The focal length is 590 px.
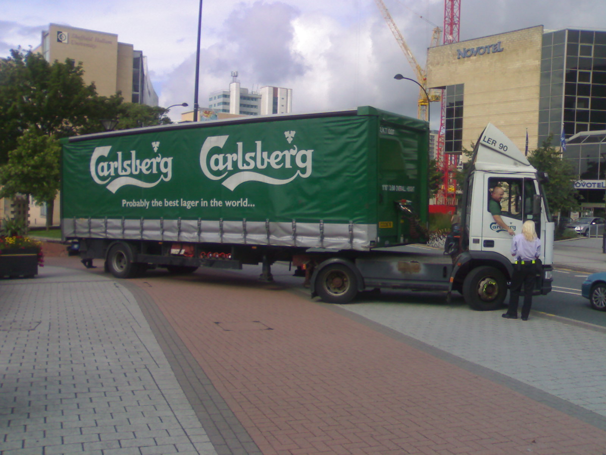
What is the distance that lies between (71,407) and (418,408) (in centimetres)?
314

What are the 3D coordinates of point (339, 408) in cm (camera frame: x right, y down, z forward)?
(34, 166, 539)

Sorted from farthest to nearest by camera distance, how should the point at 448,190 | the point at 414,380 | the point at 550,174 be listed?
the point at 448,190, the point at 550,174, the point at 414,380

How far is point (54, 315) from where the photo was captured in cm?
973

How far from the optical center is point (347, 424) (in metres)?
5.00

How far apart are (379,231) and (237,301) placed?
314 centimetres

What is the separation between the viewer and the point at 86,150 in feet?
51.4

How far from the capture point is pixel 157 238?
13922 millimetres

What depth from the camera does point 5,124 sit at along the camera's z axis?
3297cm

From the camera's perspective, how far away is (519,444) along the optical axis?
4.62 m

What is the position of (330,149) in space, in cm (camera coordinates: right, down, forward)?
(52, -147, 1118)

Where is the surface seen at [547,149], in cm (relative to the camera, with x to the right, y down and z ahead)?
(1333, -425, 3209)

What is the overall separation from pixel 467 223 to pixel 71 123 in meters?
29.6

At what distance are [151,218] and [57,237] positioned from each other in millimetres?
17681

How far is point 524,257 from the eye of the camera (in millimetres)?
9711

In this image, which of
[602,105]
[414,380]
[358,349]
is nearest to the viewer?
[414,380]

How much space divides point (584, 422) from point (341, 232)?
250 inches

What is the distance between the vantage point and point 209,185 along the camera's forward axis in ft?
42.7

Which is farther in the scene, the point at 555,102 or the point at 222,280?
the point at 555,102

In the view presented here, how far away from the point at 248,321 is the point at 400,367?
335 cm

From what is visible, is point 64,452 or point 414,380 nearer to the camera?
point 64,452

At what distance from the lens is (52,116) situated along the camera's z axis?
33531 millimetres

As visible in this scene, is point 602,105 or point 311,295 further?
point 602,105
